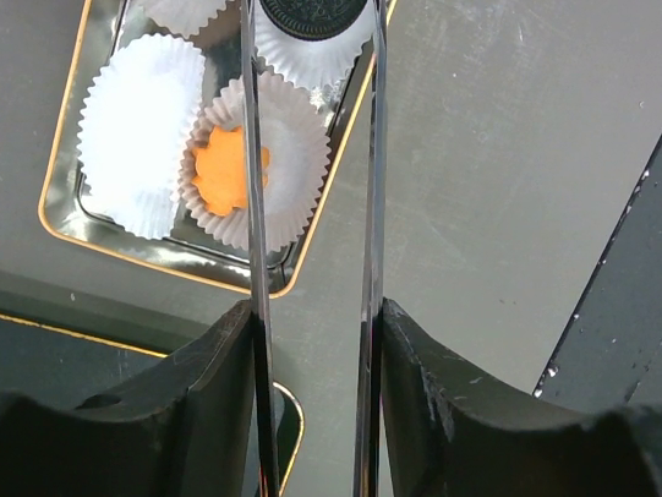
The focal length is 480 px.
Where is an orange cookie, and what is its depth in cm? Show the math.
Location: (222, 185)
Opposite edges: (216, 126), (221, 215)
Apparent span = √((221 - 216)² + (215 - 126)²) = 89 px
Actual span ≈ 4.2 cm
Depth = focal length × actual span / apparent span = 480 × 4.2 / 89 = 22.7 cm
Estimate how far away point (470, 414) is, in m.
0.06
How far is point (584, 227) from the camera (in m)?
0.28
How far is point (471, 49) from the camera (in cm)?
25.1
